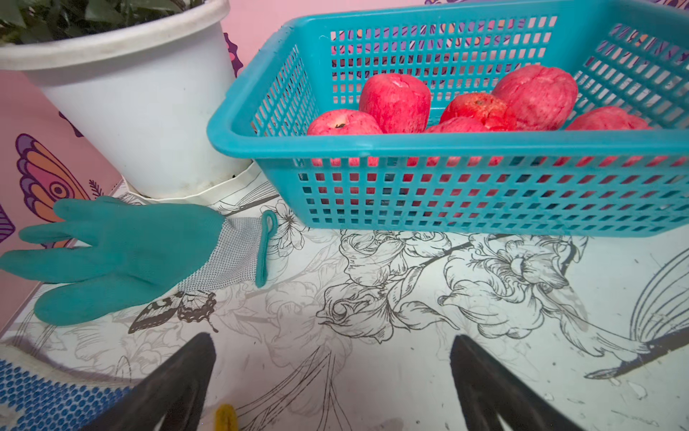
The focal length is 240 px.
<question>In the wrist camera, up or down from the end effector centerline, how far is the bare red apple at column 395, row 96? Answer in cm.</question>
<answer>up: 7.7</answer>
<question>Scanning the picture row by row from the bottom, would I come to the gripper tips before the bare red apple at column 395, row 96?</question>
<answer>yes</answer>
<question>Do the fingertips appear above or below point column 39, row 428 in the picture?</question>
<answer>above</answer>
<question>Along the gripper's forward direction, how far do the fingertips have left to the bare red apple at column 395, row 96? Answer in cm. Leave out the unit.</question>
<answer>17.6</answer>
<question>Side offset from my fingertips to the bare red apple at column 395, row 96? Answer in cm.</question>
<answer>right: 5.7</answer>
